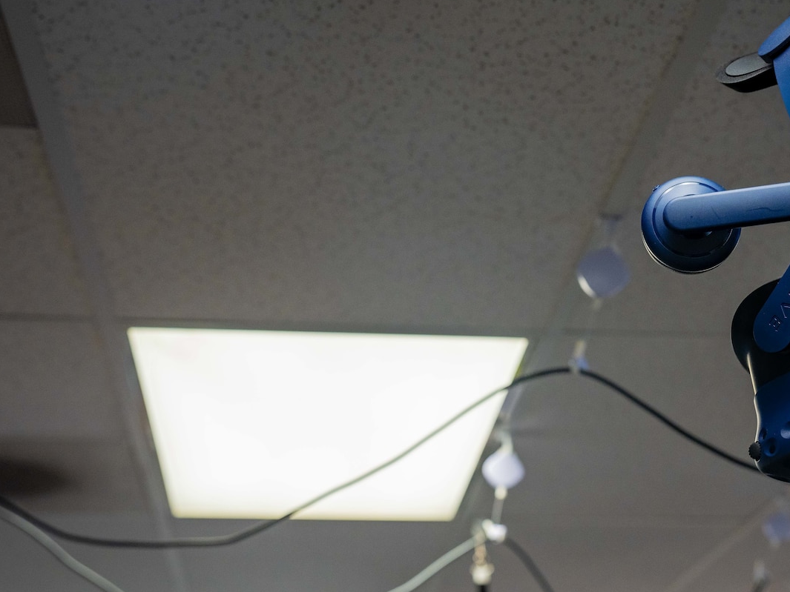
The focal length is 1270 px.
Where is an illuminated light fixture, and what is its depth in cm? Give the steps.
Position in the image: (319, 418)
Opposite edges: (149, 418), (495, 418)
Size in the image = 495 − 149 = 346 px
True size ≈ 52.5 cm
Depth = focal length × true size ÷ size in the image = 1270 × 52.5 ÷ 346 = 192.7 cm
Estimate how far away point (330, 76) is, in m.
1.213
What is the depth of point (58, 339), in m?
1.635
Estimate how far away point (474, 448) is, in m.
2.054
